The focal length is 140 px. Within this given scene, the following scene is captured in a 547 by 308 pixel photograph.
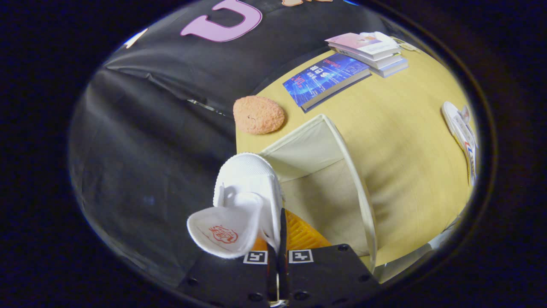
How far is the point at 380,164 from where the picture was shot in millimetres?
228

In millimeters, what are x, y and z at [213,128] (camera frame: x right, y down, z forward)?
(-345, -188, 685)

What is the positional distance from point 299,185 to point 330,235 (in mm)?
152

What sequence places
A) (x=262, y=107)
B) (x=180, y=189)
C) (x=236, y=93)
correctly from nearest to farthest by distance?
(x=262, y=107) < (x=180, y=189) < (x=236, y=93)

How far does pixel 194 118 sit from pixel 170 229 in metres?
0.599

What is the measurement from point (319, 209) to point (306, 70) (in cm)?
49.5

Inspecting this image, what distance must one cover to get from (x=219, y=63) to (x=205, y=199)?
717 mm

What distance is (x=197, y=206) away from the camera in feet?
1.587

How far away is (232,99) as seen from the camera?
0.687 m

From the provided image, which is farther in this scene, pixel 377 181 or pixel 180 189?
pixel 180 189

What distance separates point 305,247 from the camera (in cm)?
8.1

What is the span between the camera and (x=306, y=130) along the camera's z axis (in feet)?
0.547

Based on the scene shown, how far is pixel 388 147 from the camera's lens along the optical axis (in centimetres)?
22.5

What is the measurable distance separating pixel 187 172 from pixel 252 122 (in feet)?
1.225

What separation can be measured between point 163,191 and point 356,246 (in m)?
0.629

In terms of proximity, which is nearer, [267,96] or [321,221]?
[321,221]

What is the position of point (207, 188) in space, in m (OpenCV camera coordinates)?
(-0.306, 0.148, 0.552)

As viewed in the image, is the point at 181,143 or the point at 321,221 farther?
the point at 181,143

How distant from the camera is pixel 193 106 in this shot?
1.997 feet

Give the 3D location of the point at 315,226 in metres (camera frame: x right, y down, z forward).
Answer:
(0.082, 0.165, 0.264)

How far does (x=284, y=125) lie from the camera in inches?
16.45

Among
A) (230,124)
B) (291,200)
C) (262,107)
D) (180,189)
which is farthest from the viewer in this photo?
(230,124)

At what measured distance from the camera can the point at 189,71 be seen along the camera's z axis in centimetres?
44.3
